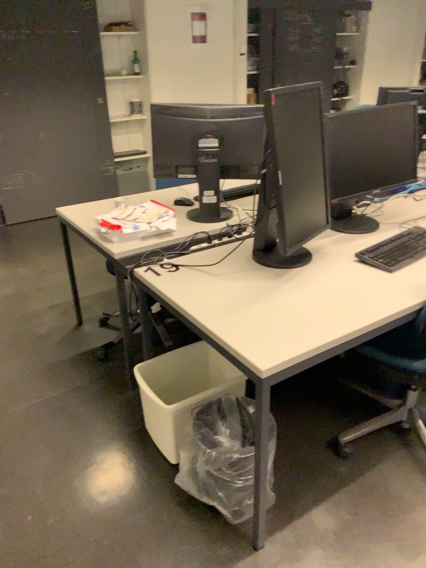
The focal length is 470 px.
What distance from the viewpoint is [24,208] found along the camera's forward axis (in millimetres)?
4582

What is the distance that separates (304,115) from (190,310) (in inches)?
33.2

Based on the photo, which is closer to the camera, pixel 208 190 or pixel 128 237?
pixel 128 237

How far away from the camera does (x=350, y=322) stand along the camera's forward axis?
57.6 inches

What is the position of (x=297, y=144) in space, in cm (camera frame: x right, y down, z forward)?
(31, -49, 172)

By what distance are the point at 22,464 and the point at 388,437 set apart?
5.00 feet

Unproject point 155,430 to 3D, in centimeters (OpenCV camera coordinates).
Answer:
(-22, 60, 186)

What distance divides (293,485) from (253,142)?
155cm

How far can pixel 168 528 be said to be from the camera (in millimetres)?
1622

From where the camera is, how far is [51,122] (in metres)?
4.47

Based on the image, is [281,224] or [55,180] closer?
[281,224]

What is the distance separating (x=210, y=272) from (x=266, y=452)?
67 centimetres

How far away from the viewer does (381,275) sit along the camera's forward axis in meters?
1.74

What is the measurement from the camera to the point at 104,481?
1806 mm

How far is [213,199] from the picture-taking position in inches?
96.3

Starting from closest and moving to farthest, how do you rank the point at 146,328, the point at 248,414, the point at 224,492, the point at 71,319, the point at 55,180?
the point at 224,492 < the point at 248,414 < the point at 146,328 < the point at 71,319 < the point at 55,180

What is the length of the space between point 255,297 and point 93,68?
387 centimetres

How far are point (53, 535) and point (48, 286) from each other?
2.02 metres

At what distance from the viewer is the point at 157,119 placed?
2254mm

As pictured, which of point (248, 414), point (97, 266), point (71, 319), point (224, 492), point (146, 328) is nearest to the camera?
point (224, 492)

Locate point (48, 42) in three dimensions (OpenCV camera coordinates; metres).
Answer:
(-1.47, -2.12, 4.23)

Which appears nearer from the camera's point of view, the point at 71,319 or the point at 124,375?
the point at 124,375

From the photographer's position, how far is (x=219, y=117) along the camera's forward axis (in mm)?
2252
